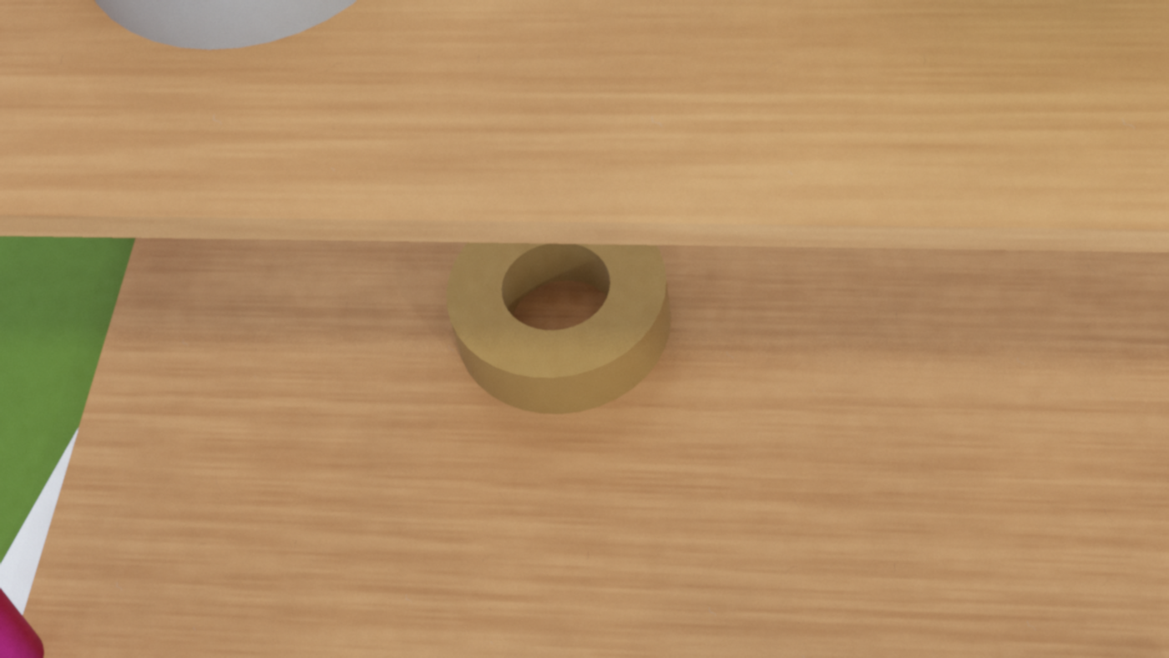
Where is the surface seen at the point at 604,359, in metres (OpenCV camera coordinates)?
(0.006, 0.009, 0.527)

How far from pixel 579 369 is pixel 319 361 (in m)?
0.086

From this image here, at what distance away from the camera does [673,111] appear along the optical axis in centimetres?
34.1

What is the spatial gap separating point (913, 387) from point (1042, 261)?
59 millimetres

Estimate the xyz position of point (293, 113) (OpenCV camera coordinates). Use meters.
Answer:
(-0.055, -0.041, 0.351)

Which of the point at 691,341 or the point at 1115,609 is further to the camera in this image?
the point at 691,341

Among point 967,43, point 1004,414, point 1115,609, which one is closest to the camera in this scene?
point 967,43

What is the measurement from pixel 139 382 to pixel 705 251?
17.6 centimetres

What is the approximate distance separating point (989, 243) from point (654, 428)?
0.732 ft

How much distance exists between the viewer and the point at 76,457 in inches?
21.68

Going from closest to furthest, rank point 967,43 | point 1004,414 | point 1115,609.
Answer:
point 967,43 < point 1115,609 < point 1004,414

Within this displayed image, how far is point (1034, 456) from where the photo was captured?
20.32 inches

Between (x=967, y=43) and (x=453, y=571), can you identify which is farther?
(x=453, y=571)

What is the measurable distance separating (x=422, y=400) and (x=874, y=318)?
13.5cm

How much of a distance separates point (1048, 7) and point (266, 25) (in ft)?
0.485

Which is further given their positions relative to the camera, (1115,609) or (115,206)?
(1115,609)

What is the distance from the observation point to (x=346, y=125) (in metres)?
0.348

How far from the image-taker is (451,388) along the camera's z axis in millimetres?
550

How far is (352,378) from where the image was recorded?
0.556 meters

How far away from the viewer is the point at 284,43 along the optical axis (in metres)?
0.362

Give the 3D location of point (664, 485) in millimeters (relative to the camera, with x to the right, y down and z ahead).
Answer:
(22, 44, 524)

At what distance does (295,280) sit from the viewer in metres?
0.581

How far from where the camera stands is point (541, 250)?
0.556 m
